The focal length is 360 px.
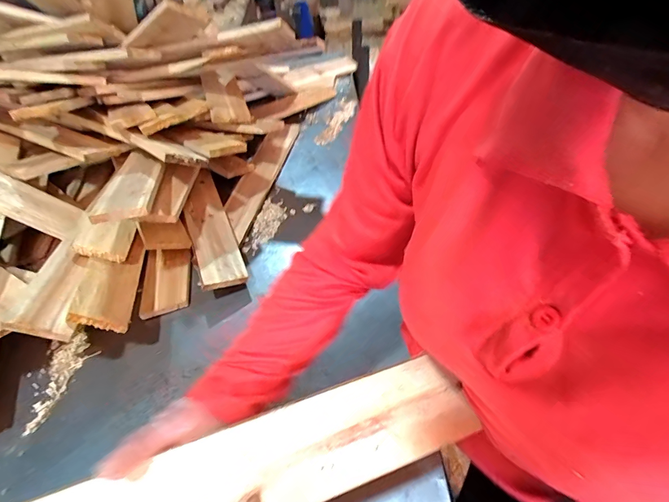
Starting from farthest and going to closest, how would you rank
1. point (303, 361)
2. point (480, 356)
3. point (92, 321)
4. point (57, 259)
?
point (57, 259) > point (92, 321) > point (303, 361) > point (480, 356)

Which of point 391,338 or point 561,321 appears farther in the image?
point 391,338

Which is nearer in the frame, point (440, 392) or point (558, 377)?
point (558, 377)

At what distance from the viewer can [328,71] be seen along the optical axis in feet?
3.843

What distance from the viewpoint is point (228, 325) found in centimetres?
61.1

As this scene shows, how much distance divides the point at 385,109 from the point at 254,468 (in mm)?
295

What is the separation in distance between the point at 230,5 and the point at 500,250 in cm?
161.5

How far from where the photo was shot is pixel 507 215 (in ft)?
0.618

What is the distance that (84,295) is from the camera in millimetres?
536

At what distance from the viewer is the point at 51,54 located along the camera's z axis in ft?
2.425

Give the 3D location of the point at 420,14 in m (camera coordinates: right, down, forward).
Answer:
(0.051, -0.140, 0.212)

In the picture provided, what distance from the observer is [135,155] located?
776 mm

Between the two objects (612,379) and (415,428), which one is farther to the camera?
(415,428)

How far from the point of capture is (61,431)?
20.30 inches

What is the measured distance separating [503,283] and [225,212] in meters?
0.656

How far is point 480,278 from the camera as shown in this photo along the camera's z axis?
0.204m

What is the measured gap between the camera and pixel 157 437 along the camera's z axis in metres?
0.289

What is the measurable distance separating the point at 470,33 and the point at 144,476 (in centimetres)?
37.6

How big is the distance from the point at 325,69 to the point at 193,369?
3.304 ft

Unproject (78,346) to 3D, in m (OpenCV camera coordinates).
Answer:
(-0.432, 0.162, 0.606)

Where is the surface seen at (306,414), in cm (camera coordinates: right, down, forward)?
(-2.4, 14.3, 31.2)

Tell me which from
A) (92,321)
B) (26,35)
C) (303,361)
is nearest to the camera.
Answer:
(303,361)

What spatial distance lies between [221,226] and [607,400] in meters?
0.680
